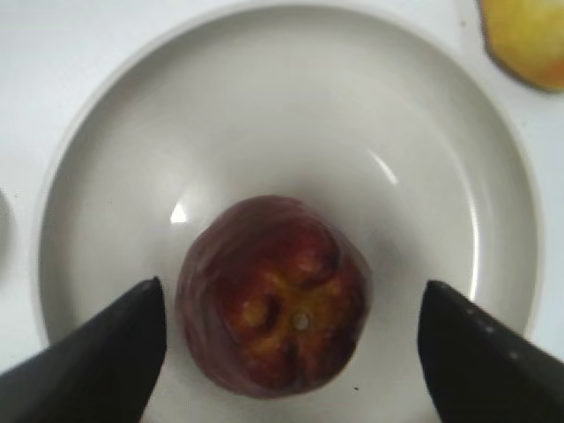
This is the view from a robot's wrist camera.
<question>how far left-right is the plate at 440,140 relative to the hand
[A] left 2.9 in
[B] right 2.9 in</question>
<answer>B</answer>
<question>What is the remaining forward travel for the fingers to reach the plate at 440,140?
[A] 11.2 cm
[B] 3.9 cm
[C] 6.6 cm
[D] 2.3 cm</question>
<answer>A</answer>
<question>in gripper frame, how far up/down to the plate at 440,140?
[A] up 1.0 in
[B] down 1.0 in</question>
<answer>A</answer>
